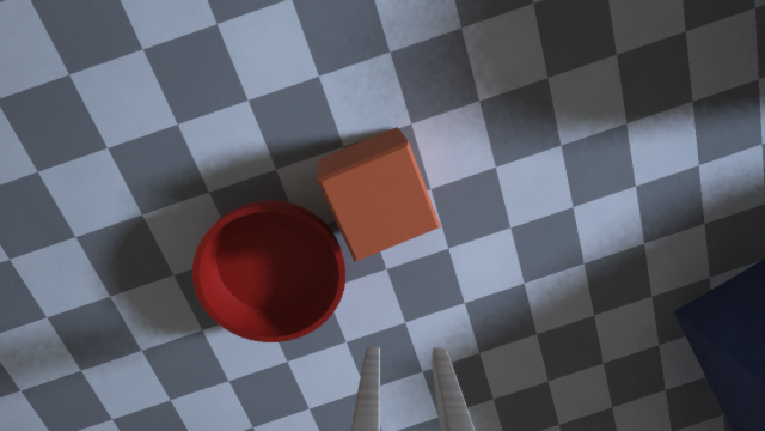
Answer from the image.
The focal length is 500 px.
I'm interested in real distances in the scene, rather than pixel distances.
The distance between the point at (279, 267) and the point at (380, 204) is 53 millimeters.
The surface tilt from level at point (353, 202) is 0 degrees.
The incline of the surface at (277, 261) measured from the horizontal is 0 degrees.
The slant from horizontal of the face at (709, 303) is 90 degrees.
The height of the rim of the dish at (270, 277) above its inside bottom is 13 millimeters.
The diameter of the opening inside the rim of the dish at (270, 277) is 46 millimeters.
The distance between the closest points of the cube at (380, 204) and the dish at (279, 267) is 4 millimeters.
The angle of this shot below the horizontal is 70 degrees.
